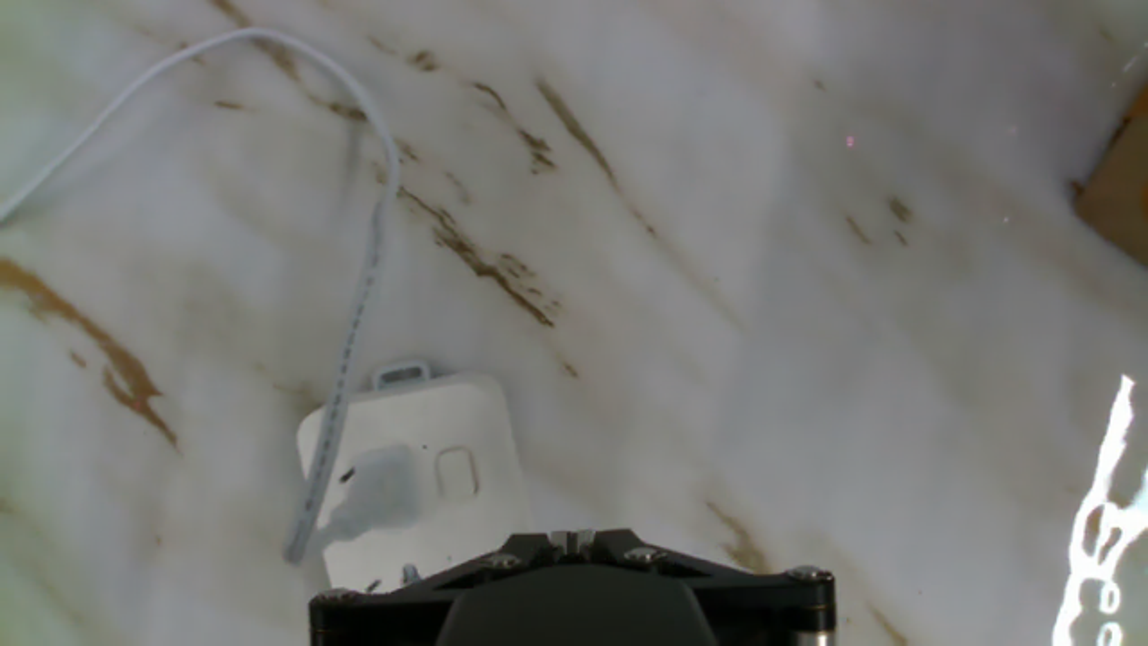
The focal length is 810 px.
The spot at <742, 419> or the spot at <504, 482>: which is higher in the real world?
The spot at <504, 482>.
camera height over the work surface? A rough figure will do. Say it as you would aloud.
Thirty-one centimetres.
